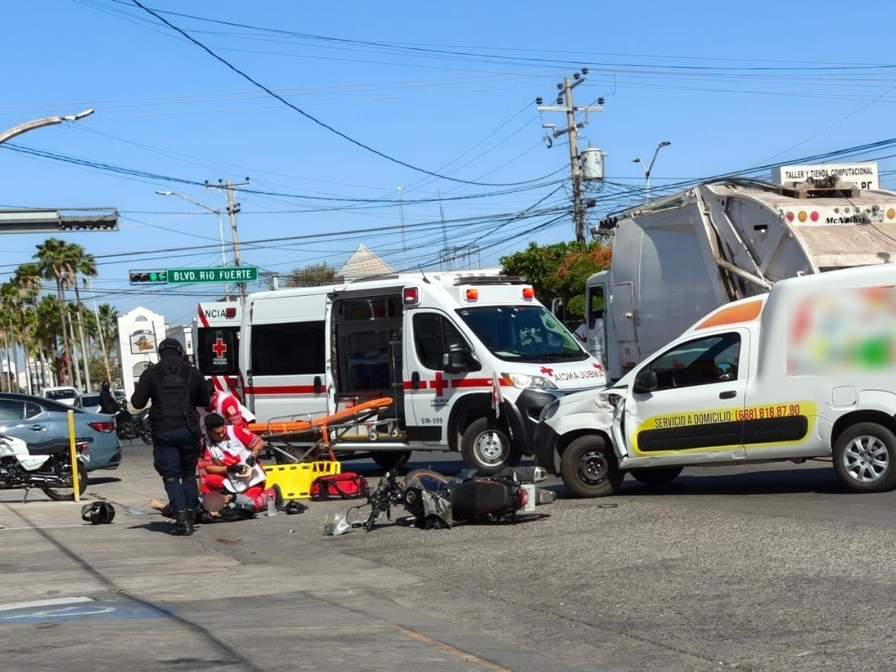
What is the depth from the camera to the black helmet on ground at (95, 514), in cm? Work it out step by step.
Opposite edges: (80, 512), (115, 512)
Physical span across the line of sight ≈ 39.3 cm
Span in the image = 115 - 80 = 35 px
Focal length ≈ 1190 px
Depth = focal length * physical span / span in the image = 1190 * 39.3 / 35 = 1336.2 cm
